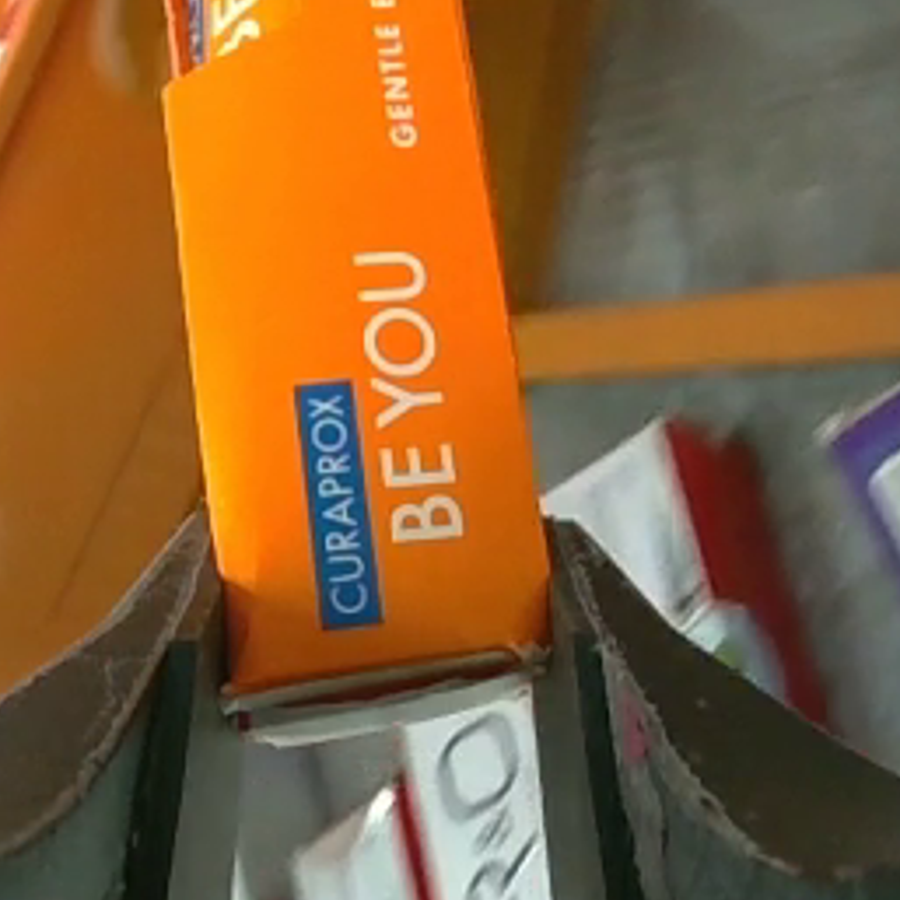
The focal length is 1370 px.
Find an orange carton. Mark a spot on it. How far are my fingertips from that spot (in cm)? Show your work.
Where the fingertips would meet: at (396, 551), depth ≈ 14.9 cm
Orange carton: at (376, 530), depth ≈ 13.0 cm
Forward = object depth − fingertip depth = 13.0 − 14.9 = -1.9 cm
Right of the fingertips ≈ -0.2 cm
Down from the fingertips ≈ -0.5 cm
Distance = √(forward² + right² + down²) = √((-1.9)² + (-0.2)² + (-0.5)²) = 2.0 cm
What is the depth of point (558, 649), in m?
0.123
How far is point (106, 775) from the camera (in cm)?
8.1
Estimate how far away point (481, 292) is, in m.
0.137
